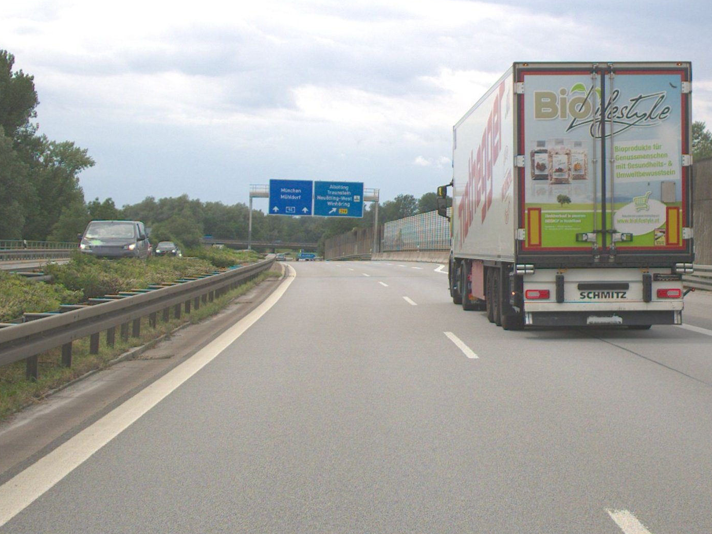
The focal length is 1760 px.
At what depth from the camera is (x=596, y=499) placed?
1012 cm

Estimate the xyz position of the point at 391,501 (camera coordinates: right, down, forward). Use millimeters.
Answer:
(201, 1325, 10017)

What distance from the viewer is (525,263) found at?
2685cm

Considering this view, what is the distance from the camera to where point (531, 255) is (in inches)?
999

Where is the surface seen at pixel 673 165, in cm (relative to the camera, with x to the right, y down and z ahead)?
(441, -140, 2433)

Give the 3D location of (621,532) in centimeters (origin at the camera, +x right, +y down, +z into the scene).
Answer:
(136, 135, 898)

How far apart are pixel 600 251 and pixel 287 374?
685cm

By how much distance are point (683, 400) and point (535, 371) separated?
3336 mm

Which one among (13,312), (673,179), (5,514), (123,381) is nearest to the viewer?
(5,514)

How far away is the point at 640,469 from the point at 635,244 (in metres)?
13.3

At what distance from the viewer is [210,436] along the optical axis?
526 inches

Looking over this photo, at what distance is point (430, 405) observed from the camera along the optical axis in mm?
15641

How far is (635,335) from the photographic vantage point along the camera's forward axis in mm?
25869

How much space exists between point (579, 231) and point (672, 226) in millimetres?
1308

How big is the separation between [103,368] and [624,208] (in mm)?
8329

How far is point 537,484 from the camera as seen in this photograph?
10.7m

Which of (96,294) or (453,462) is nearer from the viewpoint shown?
(453,462)

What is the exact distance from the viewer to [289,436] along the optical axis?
527 inches

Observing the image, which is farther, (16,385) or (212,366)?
(212,366)

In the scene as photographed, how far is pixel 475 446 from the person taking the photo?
12629mm

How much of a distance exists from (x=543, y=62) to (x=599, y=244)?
2.63 metres

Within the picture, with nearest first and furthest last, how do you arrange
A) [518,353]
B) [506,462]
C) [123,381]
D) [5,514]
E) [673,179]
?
[5,514]
[506,462]
[123,381]
[518,353]
[673,179]
